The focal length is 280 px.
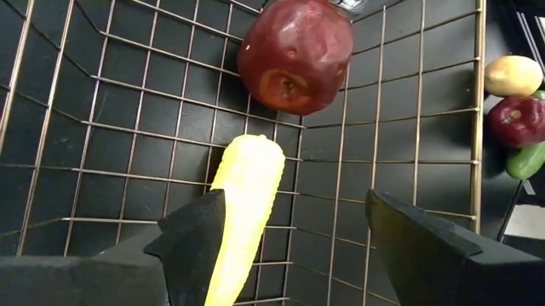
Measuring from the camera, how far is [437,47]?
33.8 centimetres

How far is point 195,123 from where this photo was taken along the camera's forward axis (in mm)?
194

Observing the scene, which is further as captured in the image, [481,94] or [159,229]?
[481,94]

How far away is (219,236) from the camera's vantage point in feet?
0.316

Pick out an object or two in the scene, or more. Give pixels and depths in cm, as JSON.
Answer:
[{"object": "dark red apple", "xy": [296, 52], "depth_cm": 15.5}, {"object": "yellow corn cob", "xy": [247, 184], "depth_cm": 15.7}]

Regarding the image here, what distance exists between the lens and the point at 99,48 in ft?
0.550

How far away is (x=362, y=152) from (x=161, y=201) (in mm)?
186

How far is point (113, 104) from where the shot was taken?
17.0 centimetres

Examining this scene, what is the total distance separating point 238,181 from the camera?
0.513 feet

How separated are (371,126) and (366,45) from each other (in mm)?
82

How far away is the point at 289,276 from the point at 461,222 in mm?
255

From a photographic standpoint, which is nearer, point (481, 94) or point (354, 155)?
point (481, 94)

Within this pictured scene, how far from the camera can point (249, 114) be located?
0.699 feet

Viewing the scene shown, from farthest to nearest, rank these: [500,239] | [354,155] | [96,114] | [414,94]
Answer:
[500,239] > [414,94] > [354,155] > [96,114]

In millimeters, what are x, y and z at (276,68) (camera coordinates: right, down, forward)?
(1, -51, 162)

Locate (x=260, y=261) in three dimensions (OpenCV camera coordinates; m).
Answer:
(-0.011, 0.082, 0.213)

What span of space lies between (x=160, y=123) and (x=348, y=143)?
166 mm

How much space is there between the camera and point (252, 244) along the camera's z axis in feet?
0.518
